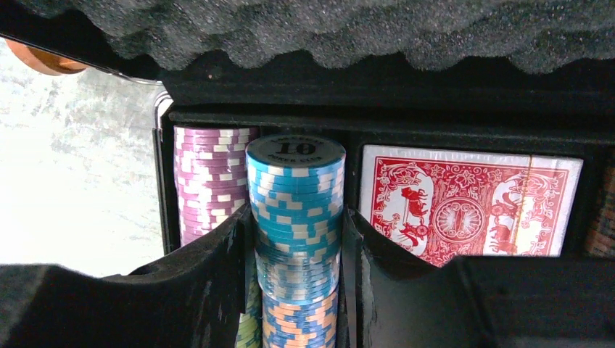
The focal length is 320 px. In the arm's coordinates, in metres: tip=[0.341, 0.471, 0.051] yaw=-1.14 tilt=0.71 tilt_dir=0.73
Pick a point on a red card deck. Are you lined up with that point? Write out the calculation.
Red card deck: pixel (467, 206)
Spot straight below the gripper: (301, 212)
Gap right in the picture ≈ 0.075 m
Gap up in the picture ≈ 0.005 m
Picture right, in the arm's axes = (cos(yaw), sin(yaw)) = (cos(-1.14), sin(-1.14)) = (0.418, -0.909)
Picture up, in the arm's axes = (-sin(yaw), cos(yaw)) = (0.909, 0.418)
Move = gap right · picture right + gap up · picture up = 0.075 · (0.418, -0.909) + 0.005 · (0.909, 0.418) = (0.036, -0.066) m
New position = tip + move = (0.341, 0.471) + (0.036, -0.066) = (0.377, 0.405) m
Length of the move = √(0.036² + (-0.066)²) = 0.075 m
Lined up (within 0.02 m)? 0.075 ≥ 0.02, so no
